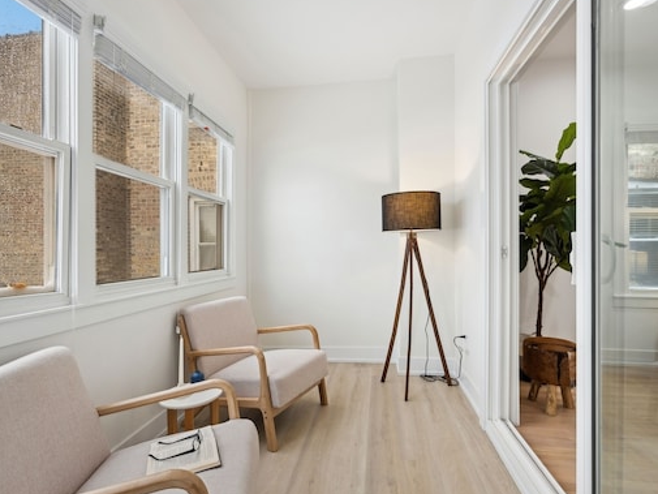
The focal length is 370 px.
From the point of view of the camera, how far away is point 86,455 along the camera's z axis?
1285mm

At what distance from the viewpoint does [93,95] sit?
1.86m

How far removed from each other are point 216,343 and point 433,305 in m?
1.91

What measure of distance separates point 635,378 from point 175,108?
2.78m

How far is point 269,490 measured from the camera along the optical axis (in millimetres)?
1716

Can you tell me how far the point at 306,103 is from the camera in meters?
3.89

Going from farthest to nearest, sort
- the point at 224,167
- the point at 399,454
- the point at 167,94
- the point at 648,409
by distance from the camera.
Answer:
the point at 224,167, the point at 167,94, the point at 399,454, the point at 648,409

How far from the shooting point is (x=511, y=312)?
225cm

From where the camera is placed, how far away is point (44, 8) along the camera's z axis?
1.54 meters

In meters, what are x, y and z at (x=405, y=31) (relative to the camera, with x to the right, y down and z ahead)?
(0.61, -1.69, 2.98)

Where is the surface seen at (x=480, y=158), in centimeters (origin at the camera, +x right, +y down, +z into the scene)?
(101, -59, 249)

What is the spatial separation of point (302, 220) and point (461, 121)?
1.75 m

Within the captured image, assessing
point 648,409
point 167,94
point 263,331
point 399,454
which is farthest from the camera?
point 263,331

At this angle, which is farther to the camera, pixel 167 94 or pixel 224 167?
pixel 224 167

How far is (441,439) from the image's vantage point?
85.8 inches

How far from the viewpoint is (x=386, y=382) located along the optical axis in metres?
3.16

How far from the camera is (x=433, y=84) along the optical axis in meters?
3.39

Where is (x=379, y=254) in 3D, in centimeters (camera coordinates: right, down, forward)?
(51, 8, 374)

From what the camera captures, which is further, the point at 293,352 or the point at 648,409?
the point at 293,352

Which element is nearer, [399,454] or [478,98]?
[399,454]

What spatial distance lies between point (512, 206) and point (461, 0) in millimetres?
1506

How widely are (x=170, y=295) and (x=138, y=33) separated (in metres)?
1.55

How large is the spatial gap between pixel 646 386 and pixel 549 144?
2.88 m
